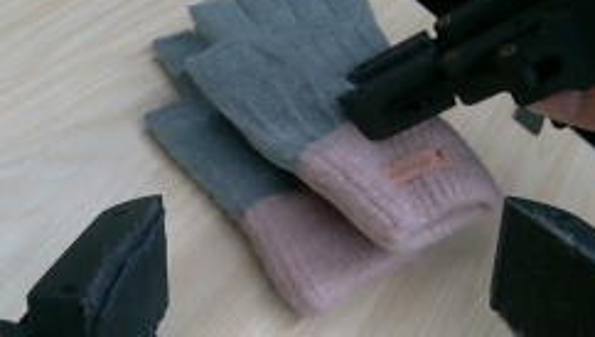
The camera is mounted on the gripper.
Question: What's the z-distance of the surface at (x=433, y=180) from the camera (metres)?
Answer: The depth is 0.212m.

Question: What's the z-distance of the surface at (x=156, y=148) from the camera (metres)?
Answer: The depth is 0.239m.

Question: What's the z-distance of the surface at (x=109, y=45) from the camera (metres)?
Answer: The depth is 0.262m.

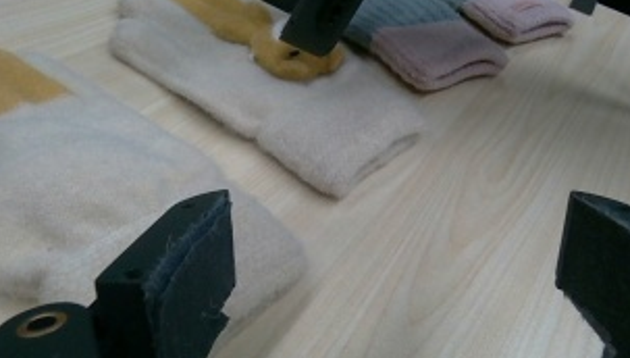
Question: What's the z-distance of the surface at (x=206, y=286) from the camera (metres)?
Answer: The depth is 0.087m.

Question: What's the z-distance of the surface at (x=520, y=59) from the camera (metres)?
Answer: The depth is 0.309m.

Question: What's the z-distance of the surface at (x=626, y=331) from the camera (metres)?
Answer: The depth is 0.074m.

